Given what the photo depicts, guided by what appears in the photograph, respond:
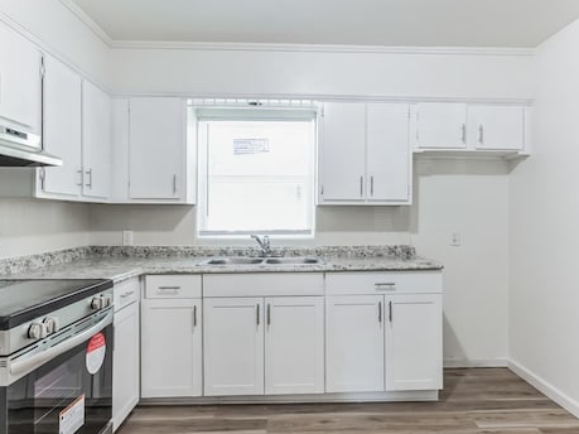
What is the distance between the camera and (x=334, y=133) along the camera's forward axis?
328cm

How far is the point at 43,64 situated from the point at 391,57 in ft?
7.74

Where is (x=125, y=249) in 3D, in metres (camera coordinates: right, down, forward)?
(-1.30, 0.26, 3.50)

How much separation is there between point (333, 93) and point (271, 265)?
4.60 feet

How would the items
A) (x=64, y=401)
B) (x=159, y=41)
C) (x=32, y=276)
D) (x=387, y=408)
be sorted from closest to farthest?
(x=64, y=401), (x=32, y=276), (x=387, y=408), (x=159, y=41)

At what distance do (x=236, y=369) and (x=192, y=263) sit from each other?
2.75ft

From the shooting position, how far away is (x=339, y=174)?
327 centimetres

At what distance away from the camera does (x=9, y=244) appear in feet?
8.34

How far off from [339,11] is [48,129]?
1.89 metres

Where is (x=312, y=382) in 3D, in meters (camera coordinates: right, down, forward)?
(0.16, 1.12, 2.86)

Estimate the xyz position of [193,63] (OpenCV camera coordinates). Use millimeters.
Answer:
(-724, -1167, 3366)

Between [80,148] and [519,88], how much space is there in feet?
10.6

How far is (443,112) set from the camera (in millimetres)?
3303

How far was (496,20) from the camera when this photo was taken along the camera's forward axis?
288 cm

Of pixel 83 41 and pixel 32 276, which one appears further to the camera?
pixel 83 41

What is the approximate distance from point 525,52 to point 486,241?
1.54 meters

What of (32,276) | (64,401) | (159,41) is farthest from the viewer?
(159,41)

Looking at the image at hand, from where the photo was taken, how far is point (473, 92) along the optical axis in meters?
3.33

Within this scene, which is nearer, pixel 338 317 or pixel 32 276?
pixel 32 276

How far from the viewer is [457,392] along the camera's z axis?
9.90 ft

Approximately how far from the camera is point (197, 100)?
3.37 metres

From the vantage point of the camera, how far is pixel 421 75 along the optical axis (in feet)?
11.0

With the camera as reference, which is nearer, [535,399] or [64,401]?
[64,401]
